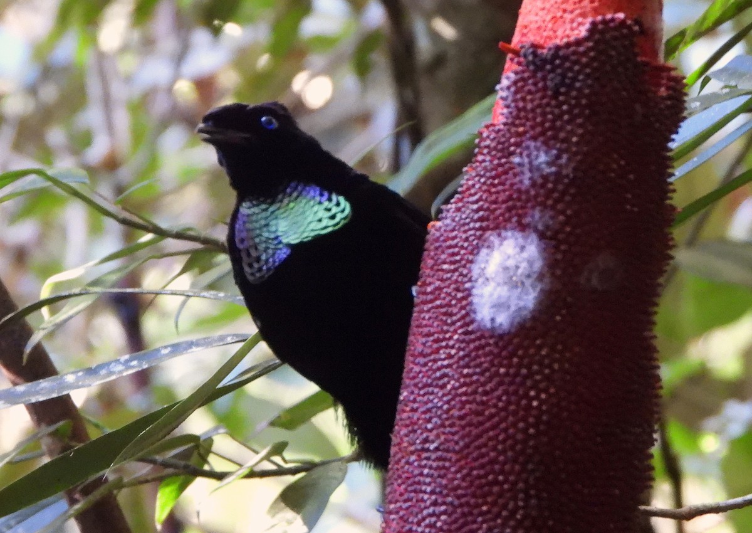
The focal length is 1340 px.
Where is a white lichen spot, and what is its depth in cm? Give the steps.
Position in the image: (507, 279)
Opposite edges: (494, 332), (519, 232)
Size in pixels = √((519 - 494)² + (332 - 232)²) = 103 px
Physical size ≈ 4.1 cm
Depth = focal length × physical size / size in pixels = 1340 × 4.1 / 103 = 53.3 cm
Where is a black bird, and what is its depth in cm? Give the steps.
Position in the image: (319, 261)
Opposite edges: (253, 108), (386, 466)
Size in pixels = √((386 - 253)² + (466 - 108)²) = 382 px
Physical size ≈ 20.0 cm
Depth = focal length × physical size / size in pixels = 1340 × 20.0 / 382 = 70.2 cm
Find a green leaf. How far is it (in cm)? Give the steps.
Position in the image: (184, 407)
Opposite edges: (113, 466), (259, 338)
Size in pixels = √((259 - 113)² + (466 - 338)²) = 194 px
Physical size ≈ 8.7 cm
Depth = focal length × physical size / size in pixels = 1340 × 8.7 / 194 = 60.1 cm
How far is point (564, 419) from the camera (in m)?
0.516
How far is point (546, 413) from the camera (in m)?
0.515
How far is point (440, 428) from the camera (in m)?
0.534
